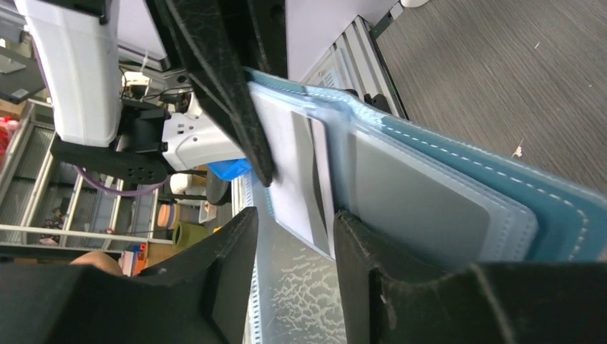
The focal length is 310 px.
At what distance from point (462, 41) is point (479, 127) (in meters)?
0.132

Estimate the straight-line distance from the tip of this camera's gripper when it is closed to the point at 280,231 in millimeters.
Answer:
545

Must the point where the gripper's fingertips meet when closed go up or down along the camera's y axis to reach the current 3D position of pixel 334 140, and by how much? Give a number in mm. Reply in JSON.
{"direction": "up", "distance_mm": 31}

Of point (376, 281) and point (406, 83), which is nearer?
point (376, 281)

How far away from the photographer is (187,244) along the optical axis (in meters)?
3.203

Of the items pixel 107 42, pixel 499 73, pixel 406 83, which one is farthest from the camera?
pixel 406 83

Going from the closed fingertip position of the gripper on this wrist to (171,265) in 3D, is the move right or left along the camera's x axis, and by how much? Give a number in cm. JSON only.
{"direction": "left", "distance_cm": 2.9}

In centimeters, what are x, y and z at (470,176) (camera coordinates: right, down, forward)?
(4.8, 0.0, 8.6)

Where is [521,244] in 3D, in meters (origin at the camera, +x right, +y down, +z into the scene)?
(0.057, 0.018, 0.079)

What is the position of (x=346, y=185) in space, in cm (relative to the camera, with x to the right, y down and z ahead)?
(1.9, 0.4, 12.4)

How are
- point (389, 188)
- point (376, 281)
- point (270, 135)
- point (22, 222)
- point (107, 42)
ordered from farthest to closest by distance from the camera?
point (22, 222) → point (107, 42) → point (270, 135) → point (389, 188) → point (376, 281)

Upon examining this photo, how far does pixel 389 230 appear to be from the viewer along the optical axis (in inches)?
4.50

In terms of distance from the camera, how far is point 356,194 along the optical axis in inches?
4.75

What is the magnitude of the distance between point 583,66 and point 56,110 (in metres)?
0.519

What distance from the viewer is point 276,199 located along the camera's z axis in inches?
7.06

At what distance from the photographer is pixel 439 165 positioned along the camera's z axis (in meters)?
0.091

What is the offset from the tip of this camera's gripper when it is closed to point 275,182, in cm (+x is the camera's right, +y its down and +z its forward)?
(-1.0, -1.4, 2.1)

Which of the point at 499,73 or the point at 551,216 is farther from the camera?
the point at 499,73

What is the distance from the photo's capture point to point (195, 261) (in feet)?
0.263

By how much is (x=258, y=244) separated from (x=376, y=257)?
69.2 centimetres

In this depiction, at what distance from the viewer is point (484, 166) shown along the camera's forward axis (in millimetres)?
82

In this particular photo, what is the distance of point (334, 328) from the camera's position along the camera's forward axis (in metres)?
0.491

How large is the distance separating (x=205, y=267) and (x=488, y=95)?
40.7 centimetres

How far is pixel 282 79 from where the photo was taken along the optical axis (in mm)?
133

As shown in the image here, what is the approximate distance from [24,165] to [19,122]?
46.0 cm

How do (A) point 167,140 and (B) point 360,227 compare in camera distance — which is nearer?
(B) point 360,227

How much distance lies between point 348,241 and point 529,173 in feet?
0.175
